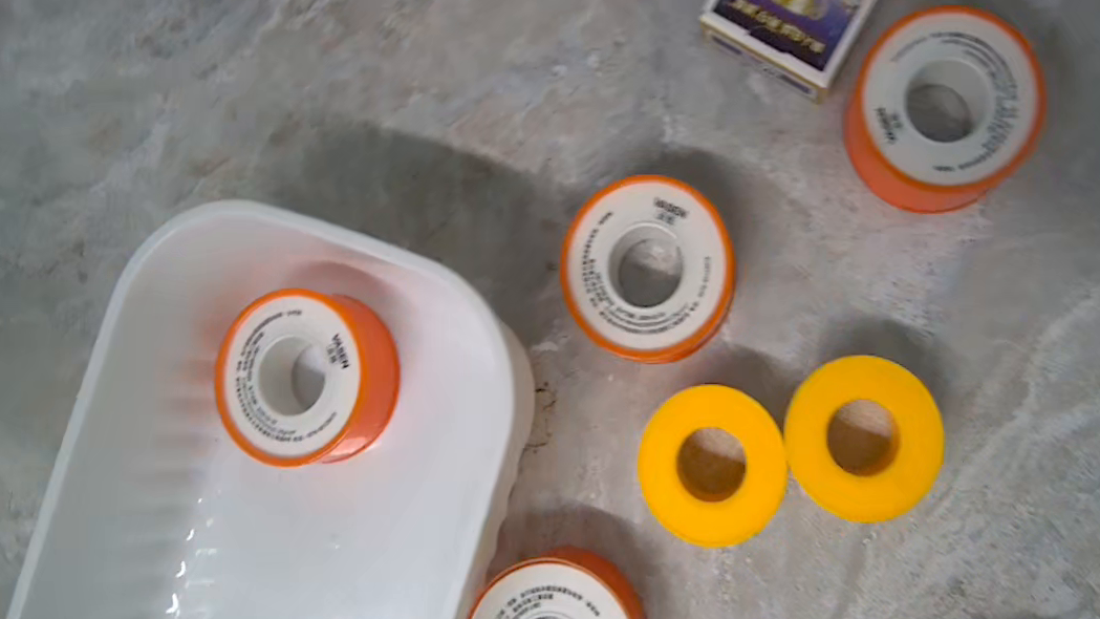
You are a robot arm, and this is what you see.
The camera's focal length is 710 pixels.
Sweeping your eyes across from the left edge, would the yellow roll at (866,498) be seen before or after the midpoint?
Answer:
After.
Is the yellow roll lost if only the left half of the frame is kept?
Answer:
Yes.
